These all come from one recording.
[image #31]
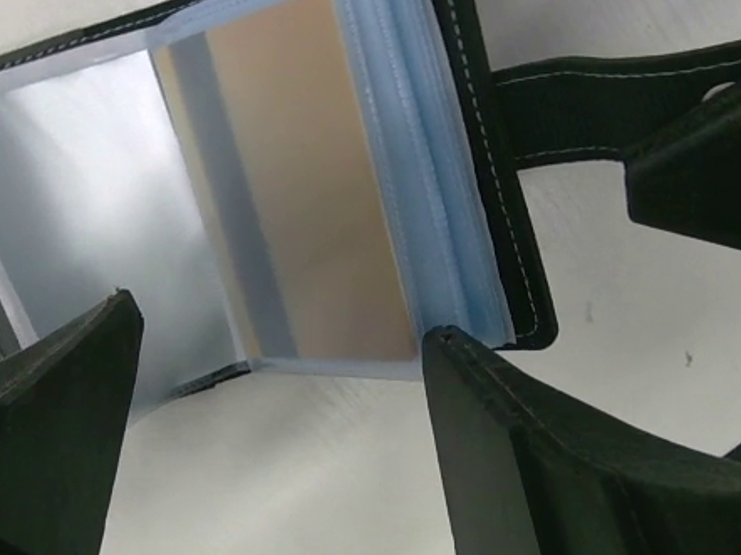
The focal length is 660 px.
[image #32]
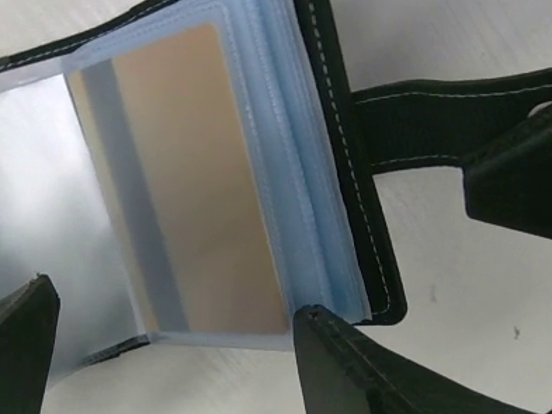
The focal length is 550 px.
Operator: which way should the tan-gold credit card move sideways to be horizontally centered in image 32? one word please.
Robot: Right.
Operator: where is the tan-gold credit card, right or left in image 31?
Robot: Left.
